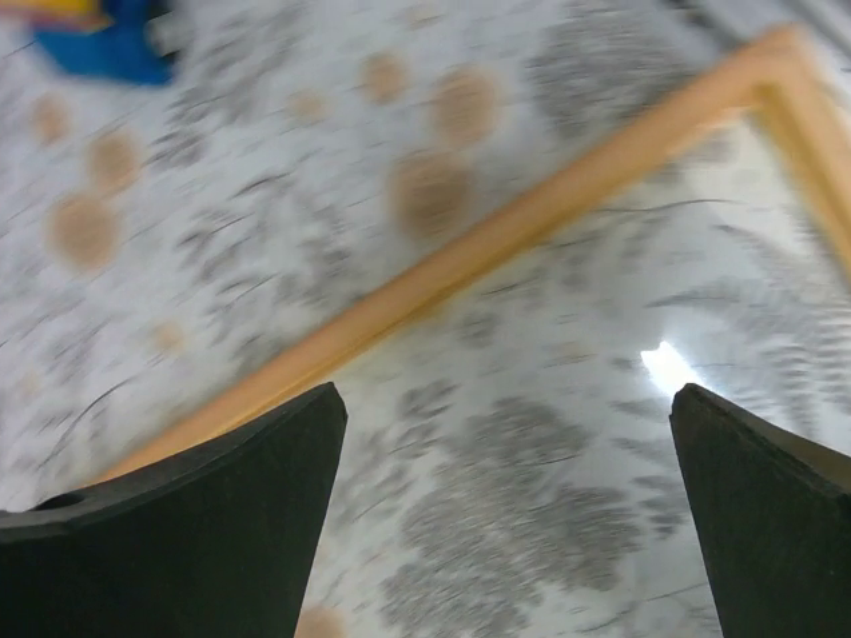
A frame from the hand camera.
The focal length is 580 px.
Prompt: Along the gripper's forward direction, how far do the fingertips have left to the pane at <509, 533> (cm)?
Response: Approx. 2.0 cm

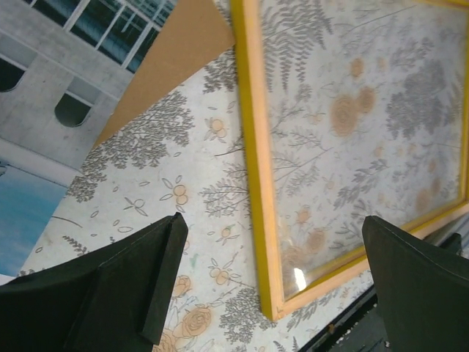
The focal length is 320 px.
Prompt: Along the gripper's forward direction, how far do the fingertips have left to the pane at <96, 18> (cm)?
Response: Approx. 12.0 cm

